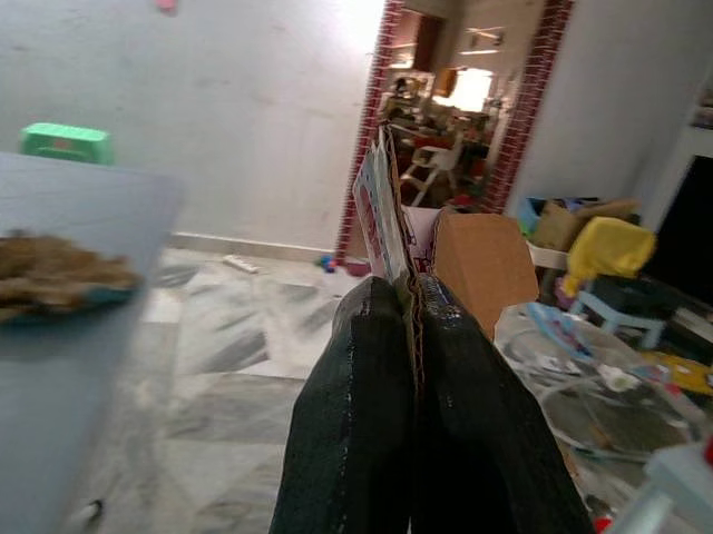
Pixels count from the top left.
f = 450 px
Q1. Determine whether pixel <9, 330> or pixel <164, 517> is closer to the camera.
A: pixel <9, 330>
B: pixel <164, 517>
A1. A

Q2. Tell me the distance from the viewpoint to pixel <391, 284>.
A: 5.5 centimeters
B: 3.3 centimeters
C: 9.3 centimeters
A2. C

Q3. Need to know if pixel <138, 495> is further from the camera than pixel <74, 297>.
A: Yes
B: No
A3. A

